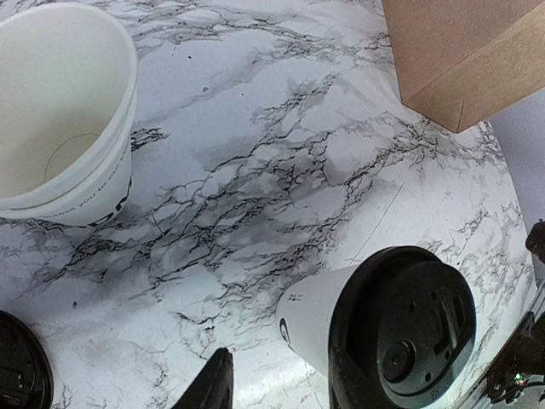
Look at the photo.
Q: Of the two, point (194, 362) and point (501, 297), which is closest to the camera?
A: point (194, 362)
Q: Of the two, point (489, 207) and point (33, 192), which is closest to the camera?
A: point (33, 192)
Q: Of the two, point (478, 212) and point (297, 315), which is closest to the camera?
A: point (297, 315)
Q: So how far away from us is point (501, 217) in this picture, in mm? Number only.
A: 372
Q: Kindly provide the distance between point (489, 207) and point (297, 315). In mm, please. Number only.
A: 374
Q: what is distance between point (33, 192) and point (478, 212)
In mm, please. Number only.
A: 454
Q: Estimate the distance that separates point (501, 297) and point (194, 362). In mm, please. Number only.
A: 430
